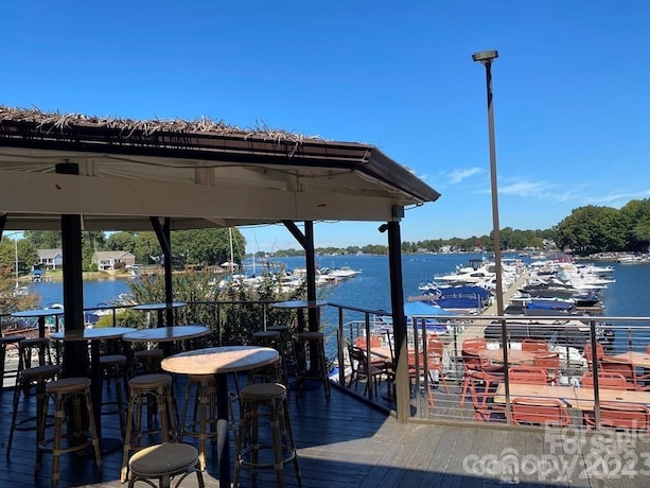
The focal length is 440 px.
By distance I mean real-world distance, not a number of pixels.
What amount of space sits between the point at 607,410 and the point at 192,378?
3.53 meters

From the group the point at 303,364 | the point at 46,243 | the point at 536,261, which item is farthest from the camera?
the point at 536,261

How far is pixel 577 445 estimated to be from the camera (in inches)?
132

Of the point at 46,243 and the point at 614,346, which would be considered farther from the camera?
the point at 46,243

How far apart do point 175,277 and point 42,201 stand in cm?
713

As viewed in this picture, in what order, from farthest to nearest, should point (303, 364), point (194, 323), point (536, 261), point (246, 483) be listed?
point (536, 261) > point (194, 323) > point (303, 364) > point (246, 483)

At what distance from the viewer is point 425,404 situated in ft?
13.2

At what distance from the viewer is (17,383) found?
13.2 feet

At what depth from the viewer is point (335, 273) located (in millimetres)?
34992

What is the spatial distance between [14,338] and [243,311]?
3.34 m

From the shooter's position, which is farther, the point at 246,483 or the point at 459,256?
the point at 459,256

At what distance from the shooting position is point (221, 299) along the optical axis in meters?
8.63

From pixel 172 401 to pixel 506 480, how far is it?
280 cm

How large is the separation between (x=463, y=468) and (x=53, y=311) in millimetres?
5198

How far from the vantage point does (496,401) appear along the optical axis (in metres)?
4.11

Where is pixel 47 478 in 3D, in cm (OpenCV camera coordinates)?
(-193, 163, 304)

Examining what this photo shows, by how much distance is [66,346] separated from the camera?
3.41 m

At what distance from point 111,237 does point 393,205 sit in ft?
78.1

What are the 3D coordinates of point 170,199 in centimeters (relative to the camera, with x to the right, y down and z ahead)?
(-109, -31, 307)

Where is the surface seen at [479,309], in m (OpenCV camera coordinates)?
(6.55, 2.76, 18.68)

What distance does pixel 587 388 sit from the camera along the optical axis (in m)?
4.27

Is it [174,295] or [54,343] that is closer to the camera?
[54,343]

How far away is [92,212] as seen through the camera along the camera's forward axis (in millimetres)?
2803
